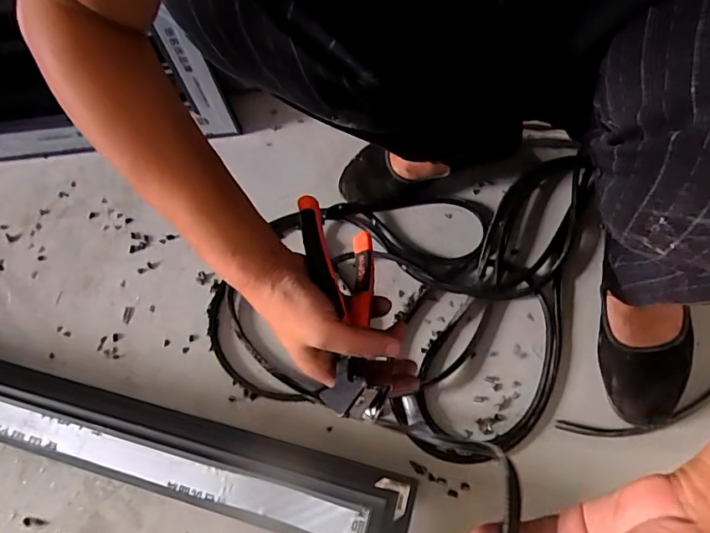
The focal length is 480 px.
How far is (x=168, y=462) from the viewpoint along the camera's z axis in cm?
44.7

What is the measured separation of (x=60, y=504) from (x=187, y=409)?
160 mm

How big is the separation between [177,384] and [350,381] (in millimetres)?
318

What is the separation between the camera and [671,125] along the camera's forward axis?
0.576 ft

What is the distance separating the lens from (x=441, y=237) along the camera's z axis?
61.1cm

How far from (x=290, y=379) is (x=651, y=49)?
0.473 metres

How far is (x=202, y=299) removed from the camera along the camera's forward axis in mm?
618

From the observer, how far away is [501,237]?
1.914 ft

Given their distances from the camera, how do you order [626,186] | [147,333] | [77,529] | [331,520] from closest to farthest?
1. [626,186]
2. [331,520]
3. [77,529]
4. [147,333]

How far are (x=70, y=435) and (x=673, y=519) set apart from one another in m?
0.495

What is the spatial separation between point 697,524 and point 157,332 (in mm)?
568

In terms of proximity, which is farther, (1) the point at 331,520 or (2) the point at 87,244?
(2) the point at 87,244

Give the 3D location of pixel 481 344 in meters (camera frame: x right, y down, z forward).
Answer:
(0.148, 0.090, 0.547)

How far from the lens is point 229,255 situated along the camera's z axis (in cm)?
34.0

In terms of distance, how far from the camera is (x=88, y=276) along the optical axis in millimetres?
650

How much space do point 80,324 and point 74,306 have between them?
0.027 meters

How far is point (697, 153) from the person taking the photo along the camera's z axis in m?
0.168

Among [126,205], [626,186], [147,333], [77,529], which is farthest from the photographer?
[126,205]

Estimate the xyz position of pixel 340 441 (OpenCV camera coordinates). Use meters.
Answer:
(-0.015, 0.191, 0.527)

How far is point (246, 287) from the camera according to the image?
34.3 cm

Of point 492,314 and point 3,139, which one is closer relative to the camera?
point 492,314

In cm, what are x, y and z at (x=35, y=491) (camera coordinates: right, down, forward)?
(-34.7, 24.6, 54.9)

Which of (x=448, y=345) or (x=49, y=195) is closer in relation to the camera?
(x=448, y=345)
